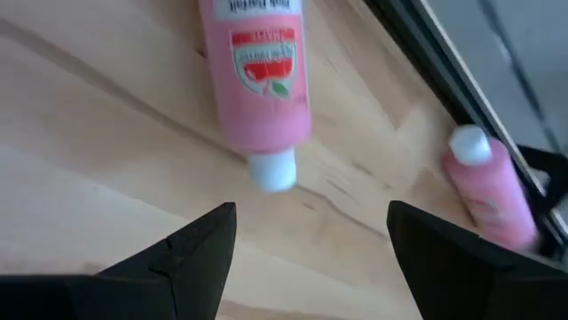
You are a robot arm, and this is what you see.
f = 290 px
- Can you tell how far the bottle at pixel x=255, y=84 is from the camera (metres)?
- 0.13 metres
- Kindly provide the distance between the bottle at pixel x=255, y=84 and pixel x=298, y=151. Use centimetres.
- 8 centimetres
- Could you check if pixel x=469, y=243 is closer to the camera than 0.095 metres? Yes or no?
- yes
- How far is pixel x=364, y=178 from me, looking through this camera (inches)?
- 9 inches
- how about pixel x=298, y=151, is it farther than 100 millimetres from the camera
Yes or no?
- yes
